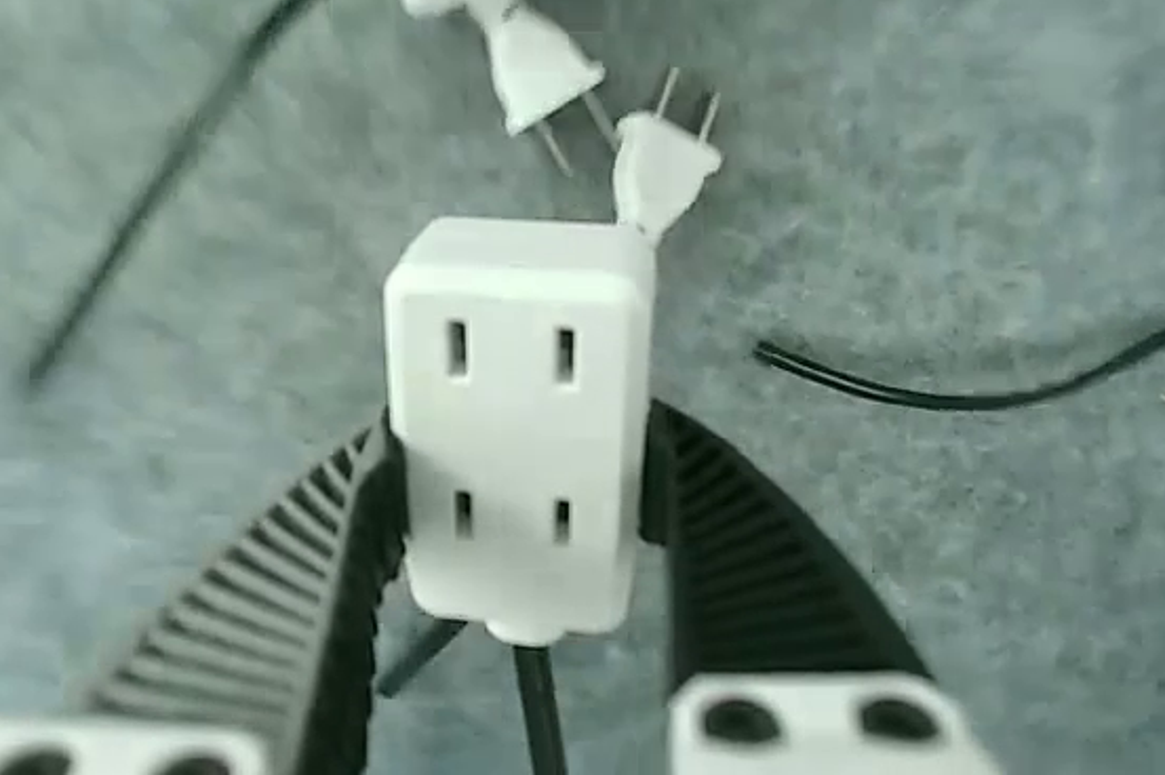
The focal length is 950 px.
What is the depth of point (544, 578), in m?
0.118
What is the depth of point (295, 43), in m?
0.218
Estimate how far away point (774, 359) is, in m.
0.234
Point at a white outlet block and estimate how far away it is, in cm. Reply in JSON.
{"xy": [519, 321], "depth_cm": 10.5}
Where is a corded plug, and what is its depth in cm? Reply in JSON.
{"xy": [668, 159], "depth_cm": 21.3}
